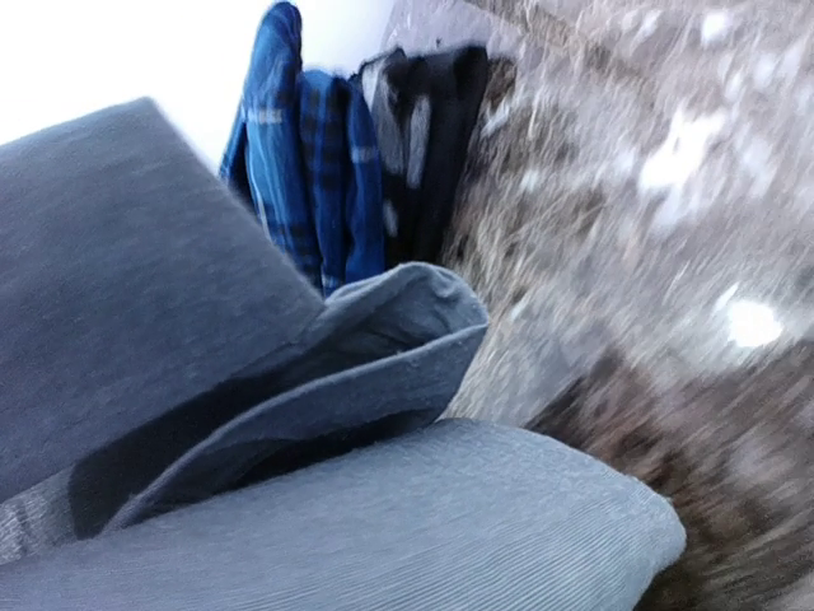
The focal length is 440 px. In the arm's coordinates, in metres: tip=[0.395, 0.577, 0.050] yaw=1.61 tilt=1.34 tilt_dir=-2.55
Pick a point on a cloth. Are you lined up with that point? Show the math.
Cloth: pixel (300, 158)
Going straight down, the gripper lands at: (511, 523)
Error right in the image ≈ -0.013 m
Error up in the image ≈ 0.124 m
Image right, in the arm's axes = (cos(yaw), sin(yaw)) = (cos(1.61), sin(1.61)) = (-0.039, 0.999)
Image up, in the arm's axes = (-sin(yaw), cos(yaw)) = (-0.999, -0.039)
Move = error right · image right + error up · image up = -0.013 · (-0.039, 0.999) + 0.124 · (-0.999, -0.039) = (-0.123, -0.018) m
Goal = tip + move = (0.395, 0.577) + (-0.123, -0.018) = (0.272, 0.559) m
Length of the move = √((-0.123)² + (-0.018)²) = 0.124 m
Lined up (within 0.02 m)? 0.124 ≥ 0.02, so no
